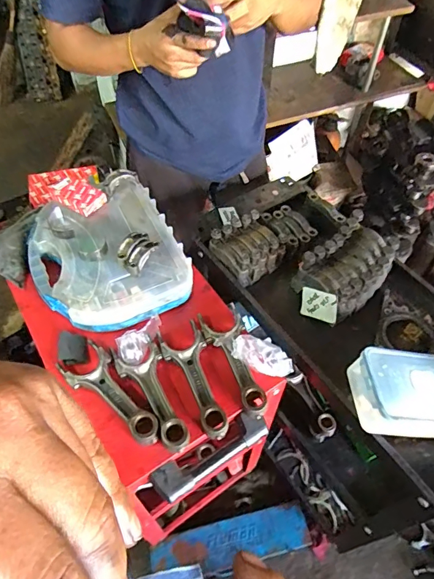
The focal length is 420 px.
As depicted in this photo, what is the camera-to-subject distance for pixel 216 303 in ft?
2.765

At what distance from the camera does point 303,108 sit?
5.023 ft

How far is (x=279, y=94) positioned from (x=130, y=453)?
132.1 cm

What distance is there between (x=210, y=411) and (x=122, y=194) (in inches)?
19.31

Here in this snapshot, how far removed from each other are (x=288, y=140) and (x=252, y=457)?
1.095 meters

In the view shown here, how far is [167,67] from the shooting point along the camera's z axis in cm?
68.5

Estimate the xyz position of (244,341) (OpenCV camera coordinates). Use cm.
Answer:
(4.6, 8.7, 71.1)

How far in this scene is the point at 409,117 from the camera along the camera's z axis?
1.966 metres

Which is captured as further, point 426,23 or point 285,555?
point 426,23

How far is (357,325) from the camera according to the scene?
2.835 feet

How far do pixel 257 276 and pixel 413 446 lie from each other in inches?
16.33

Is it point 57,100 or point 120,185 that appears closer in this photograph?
point 120,185

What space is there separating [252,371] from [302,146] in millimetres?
1129

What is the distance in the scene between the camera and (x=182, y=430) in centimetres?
67.1

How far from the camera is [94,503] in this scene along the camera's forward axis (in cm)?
13.7

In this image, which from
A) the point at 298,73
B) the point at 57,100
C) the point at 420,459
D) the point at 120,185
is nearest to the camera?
the point at 420,459

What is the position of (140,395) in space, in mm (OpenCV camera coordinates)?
(-129, 177, 718)

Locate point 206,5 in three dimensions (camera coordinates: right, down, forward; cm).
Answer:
(-1.6, -43.6, 61.6)

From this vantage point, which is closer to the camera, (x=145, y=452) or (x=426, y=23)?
(x=145, y=452)

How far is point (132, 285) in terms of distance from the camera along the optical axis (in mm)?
794

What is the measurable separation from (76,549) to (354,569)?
1309 mm

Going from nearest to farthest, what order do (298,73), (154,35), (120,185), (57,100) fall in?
(154,35) → (120,185) → (298,73) → (57,100)

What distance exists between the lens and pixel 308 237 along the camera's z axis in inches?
36.55
